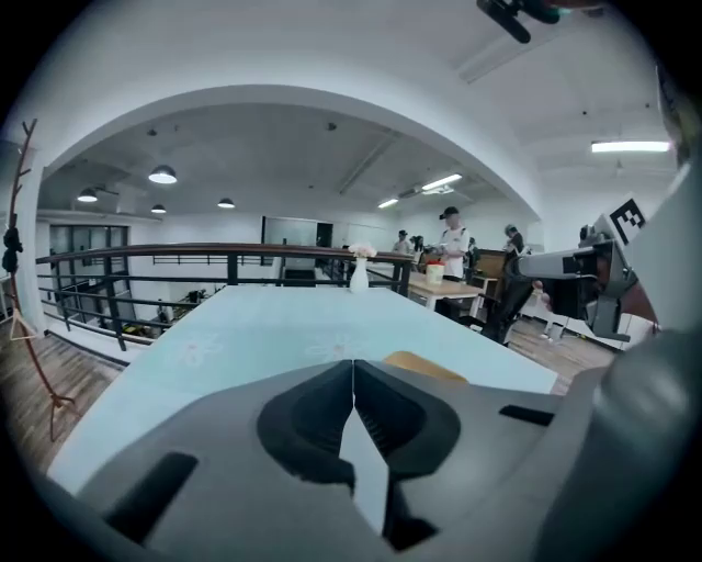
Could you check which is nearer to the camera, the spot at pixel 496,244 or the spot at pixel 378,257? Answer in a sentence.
Checking the spot at pixel 496,244 against the spot at pixel 378,257, the one with less depth is the spot at pixel 378,257.
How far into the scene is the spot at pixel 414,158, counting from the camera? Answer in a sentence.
Seen from the camera, the spot at pixel 414,158 lies at a depth of 3.46 m.
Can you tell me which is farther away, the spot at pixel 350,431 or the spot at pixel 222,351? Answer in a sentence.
Comparing the spot at pixel 350,431 with the spot at pixel 222,351, the object at greater depth is the spot at pixel 222,351.
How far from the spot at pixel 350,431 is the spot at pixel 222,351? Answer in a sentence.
Measured point to point, the spot at pixel 222,351 and the spot at pixel 350,431 are 0.33 m apart.
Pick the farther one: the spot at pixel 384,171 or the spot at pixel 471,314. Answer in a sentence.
Of the spot at pixel 384,171 and the spot at pixel 471,314, the one with the larger depth is the spot at pixel 384,171.
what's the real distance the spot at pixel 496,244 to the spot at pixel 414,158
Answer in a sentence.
distance from the spot at pixel 496,244 to the spot at pixel 414,158 is roughly 2.98 m
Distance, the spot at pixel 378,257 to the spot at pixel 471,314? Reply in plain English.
Straight-line distance, the spot at pixel 378,257 to the spot at pixel 471,314: 1.26 m.
